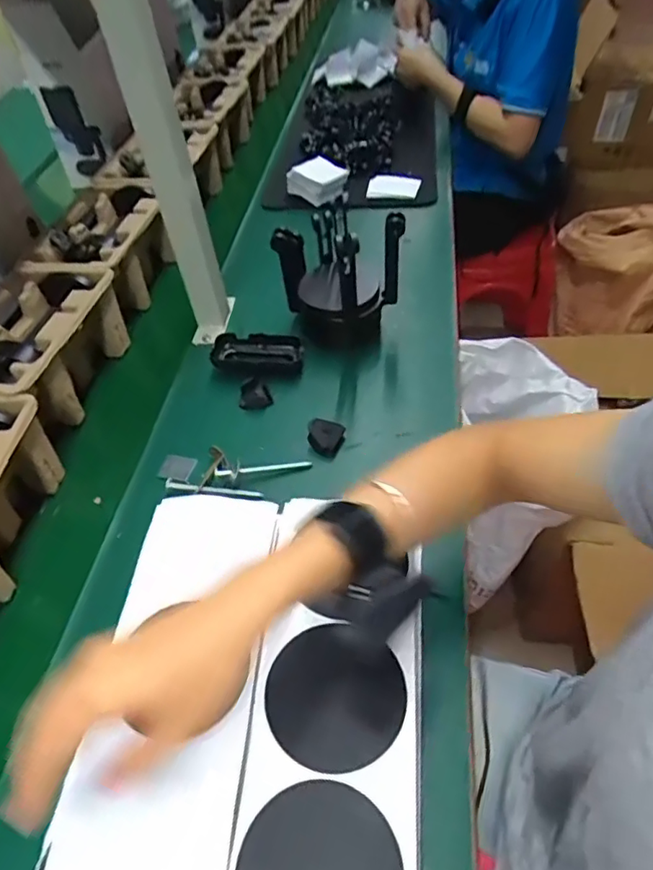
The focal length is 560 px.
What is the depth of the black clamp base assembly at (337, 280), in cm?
67.5
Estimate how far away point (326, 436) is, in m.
0.58
